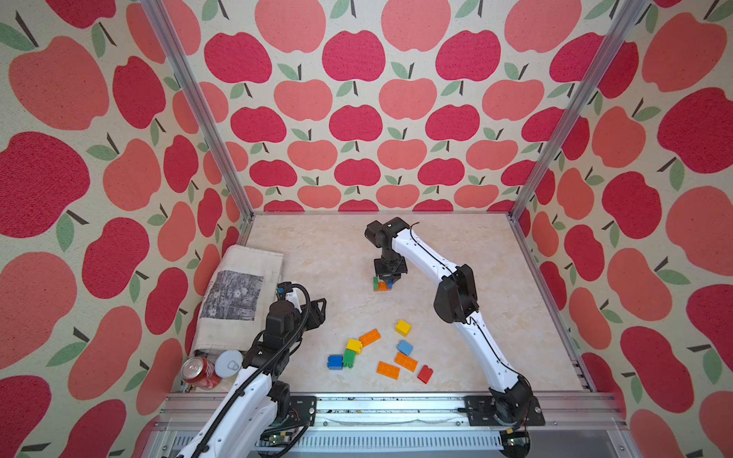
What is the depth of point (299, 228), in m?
1.194
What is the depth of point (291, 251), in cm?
111.4
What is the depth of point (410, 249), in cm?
71.2
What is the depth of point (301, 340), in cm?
73.6
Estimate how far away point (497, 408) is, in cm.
67.7
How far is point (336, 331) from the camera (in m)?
0.911
